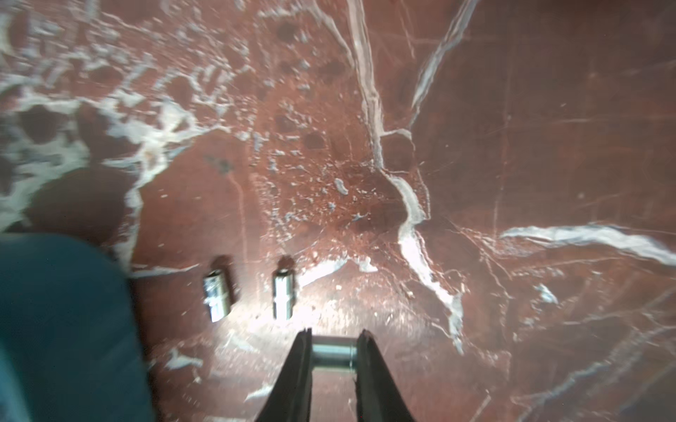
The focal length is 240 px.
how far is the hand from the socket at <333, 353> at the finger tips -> Close to 0.4 centimeters.
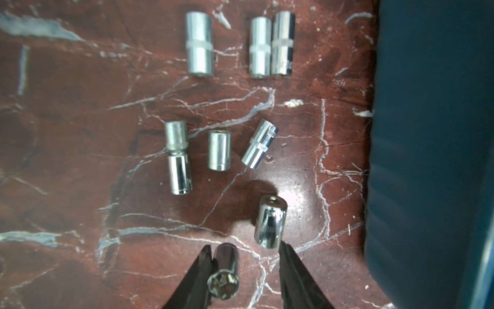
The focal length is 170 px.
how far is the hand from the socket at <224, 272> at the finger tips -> Close to 1.5 centimeters.
